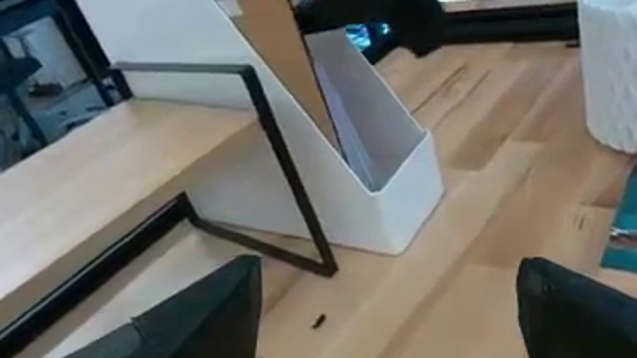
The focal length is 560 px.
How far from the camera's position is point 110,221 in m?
0.307

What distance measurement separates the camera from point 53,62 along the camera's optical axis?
3.672 m

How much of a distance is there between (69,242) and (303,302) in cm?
18.6

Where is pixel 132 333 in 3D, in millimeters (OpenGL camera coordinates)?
(-25, -21, -75)

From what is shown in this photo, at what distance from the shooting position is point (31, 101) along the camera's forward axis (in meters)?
3.634

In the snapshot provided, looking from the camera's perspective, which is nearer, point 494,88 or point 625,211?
point 625,211

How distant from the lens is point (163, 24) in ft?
1.371

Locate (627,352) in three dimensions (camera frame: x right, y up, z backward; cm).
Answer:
(3.8, -2.1, -6.7)

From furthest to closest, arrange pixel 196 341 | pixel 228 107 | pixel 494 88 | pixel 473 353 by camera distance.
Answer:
pixel 494 88 → pixel 228 107 → pixel 473 353 → pixel 196 341

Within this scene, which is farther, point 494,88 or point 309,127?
point 494,88

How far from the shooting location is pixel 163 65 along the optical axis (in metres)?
0.429

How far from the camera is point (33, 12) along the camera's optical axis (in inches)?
128.99

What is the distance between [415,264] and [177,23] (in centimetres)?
25.2

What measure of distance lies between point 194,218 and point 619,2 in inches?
17.36

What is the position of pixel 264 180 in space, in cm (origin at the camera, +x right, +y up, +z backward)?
(-4.3, -0.1, -44.9)

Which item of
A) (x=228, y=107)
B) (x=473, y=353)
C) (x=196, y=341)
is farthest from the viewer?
(x=228, y=107)

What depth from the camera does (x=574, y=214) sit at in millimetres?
410

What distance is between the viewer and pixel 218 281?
3.73 inches

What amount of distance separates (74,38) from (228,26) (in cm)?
364.2

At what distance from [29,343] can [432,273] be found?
363 millimetres

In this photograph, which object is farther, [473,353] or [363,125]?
[363,125]

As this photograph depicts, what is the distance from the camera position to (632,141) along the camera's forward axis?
0.442 meters

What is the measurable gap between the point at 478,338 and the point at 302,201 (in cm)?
15.1
